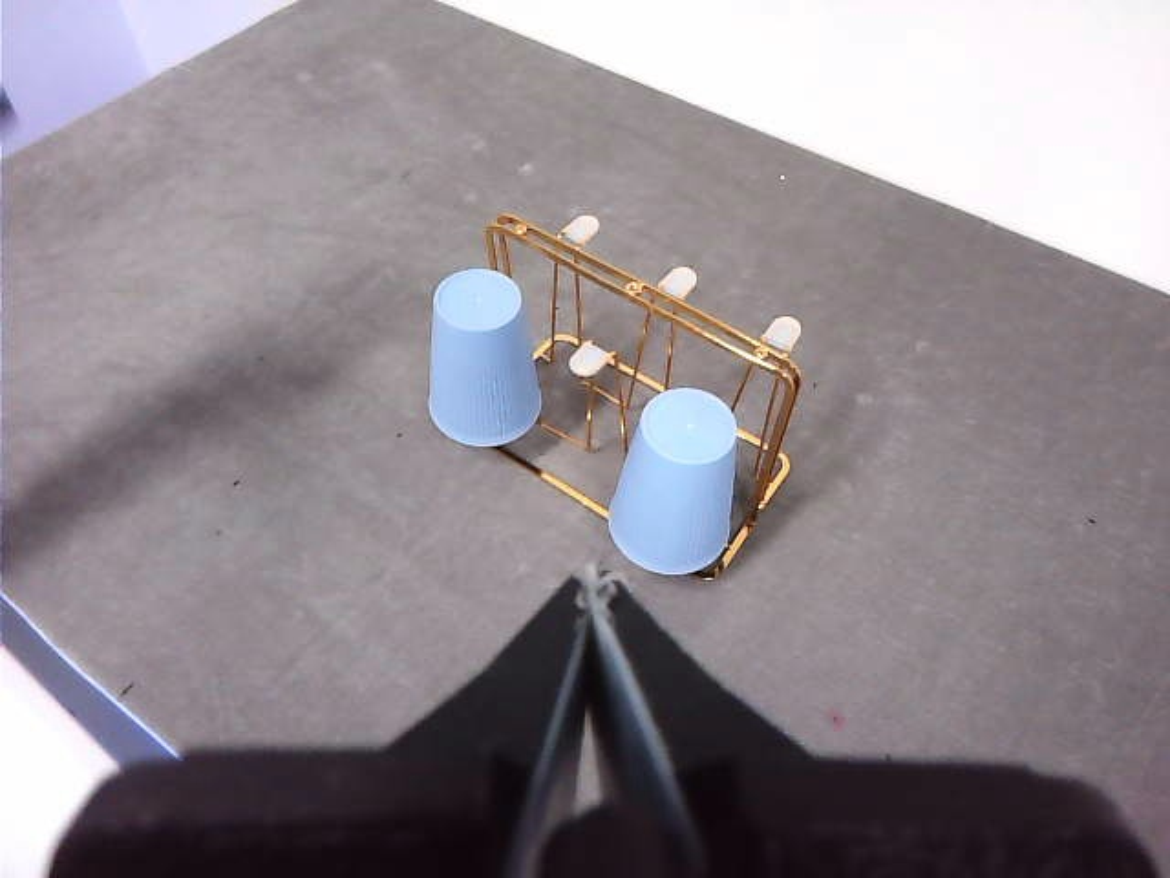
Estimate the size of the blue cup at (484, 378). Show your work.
Real size ≈ 12.3 cm
Endpoints: (484, 269), (484, 445)
Size in the image = 445 − 269 = 176 px
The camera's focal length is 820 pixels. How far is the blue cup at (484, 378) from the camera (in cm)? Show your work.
Distance = focal length × real size / size in the image = 820 × 12.3 / 176 = 57.3 cm
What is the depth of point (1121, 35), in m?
0.638
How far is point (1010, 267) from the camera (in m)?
0.766
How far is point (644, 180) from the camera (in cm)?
82.8
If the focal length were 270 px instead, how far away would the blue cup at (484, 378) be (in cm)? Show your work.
Distance = focal length × real size / size in the image = 270 × 12.3 / 176 = 18.9 cm
